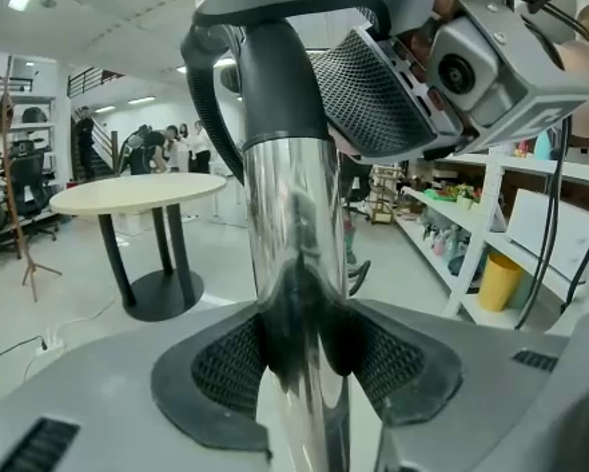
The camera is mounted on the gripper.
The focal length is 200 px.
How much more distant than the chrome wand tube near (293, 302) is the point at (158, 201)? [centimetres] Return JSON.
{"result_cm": 60.9}
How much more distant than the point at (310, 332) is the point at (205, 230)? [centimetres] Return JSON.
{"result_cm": 218.5}
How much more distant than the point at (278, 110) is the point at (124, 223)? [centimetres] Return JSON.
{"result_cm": 217.9}
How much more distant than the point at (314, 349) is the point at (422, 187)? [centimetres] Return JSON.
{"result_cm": 175.8}
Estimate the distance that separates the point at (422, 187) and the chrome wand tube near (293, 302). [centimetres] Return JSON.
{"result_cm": 227.1}
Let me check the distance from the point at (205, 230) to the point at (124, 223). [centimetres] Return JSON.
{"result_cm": 117.9}
